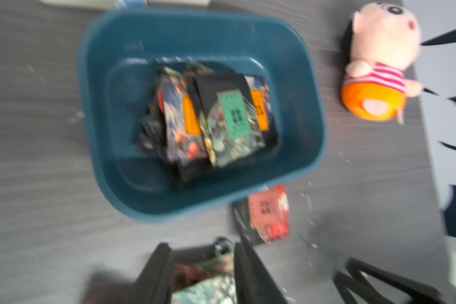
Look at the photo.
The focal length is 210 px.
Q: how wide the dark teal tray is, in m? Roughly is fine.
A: 0.17 meters.
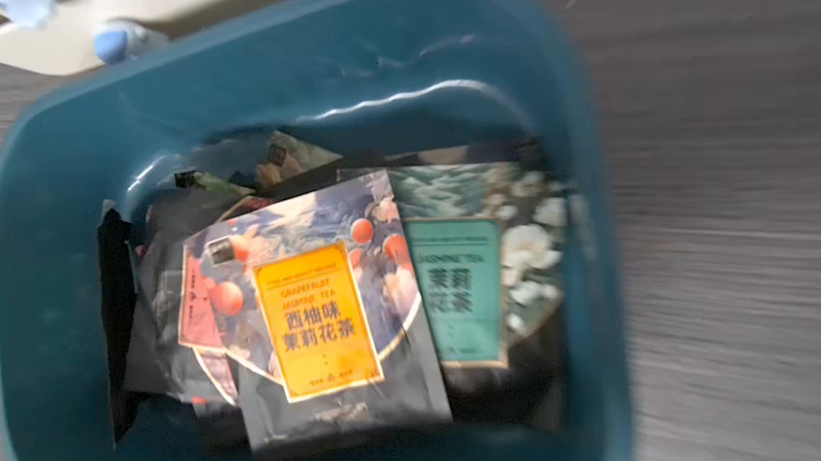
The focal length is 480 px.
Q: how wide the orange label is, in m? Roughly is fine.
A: 0.04 meters.
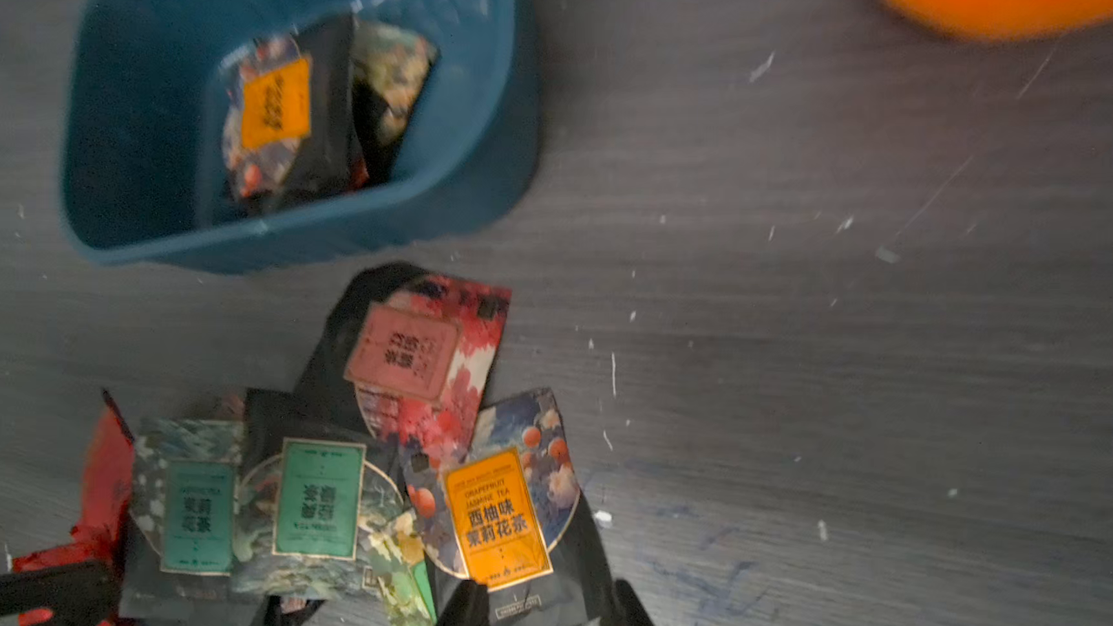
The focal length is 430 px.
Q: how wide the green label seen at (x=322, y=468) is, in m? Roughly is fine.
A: 0.04 meters.
